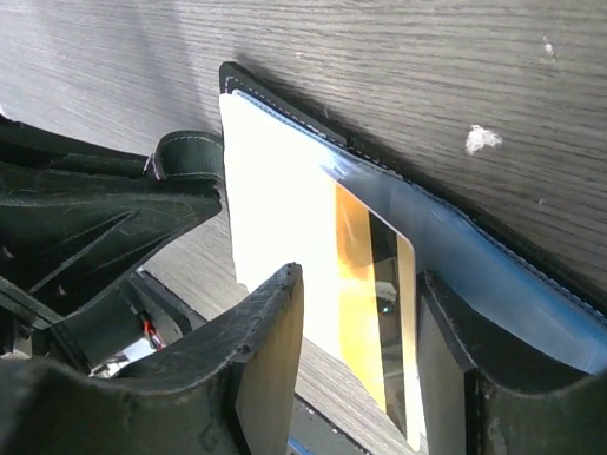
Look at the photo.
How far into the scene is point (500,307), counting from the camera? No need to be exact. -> 12 centimetres
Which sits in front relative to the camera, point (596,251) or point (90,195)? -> Point (596,251)
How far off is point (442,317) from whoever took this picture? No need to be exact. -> 10 centimetres
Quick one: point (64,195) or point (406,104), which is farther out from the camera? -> Point (64,195)
